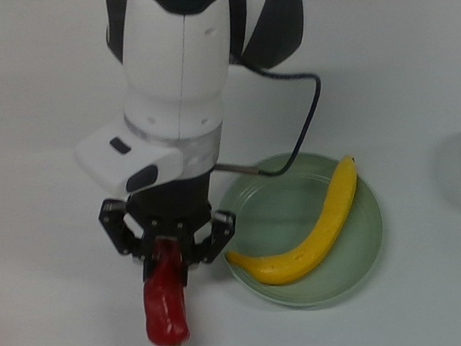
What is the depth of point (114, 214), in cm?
75.8
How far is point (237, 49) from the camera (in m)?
0.695
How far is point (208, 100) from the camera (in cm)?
63.8
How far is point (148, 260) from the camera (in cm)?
79.4
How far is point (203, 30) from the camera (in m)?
0.583
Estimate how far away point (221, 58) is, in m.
0.615
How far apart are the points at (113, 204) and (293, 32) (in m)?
0.250
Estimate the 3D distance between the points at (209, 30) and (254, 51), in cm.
11.5
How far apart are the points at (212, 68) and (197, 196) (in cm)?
14.6
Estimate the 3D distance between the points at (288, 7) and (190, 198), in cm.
19.5
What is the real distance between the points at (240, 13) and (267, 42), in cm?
3.7
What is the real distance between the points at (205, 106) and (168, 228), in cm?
17.1
